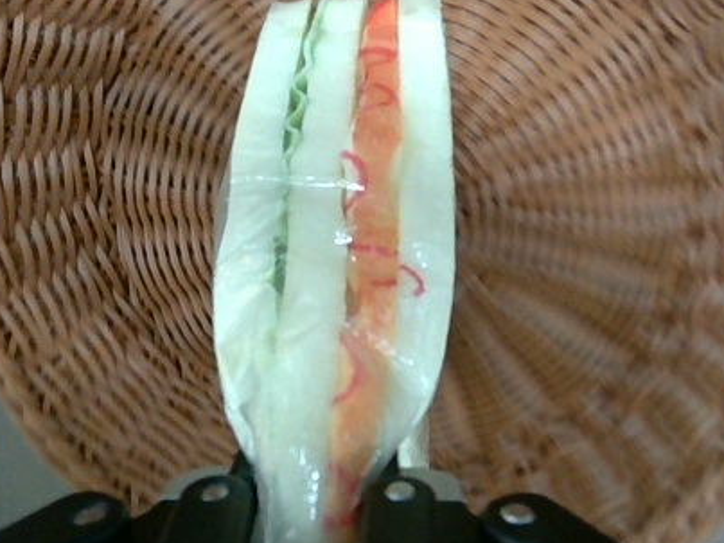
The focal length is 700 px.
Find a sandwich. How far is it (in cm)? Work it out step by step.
Location: (335, 313)
Edge pixels: (214, 309), (451, 309)
Size in pixels = 451 - 214 = 237 px
Real size: about 4.7 cm
Distance from the camera = focal length * real size / size in pixels = 700 * 4.7 / 237 = 13.9 cm
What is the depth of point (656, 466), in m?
0.24
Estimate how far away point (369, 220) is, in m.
0.14
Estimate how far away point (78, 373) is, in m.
0.25
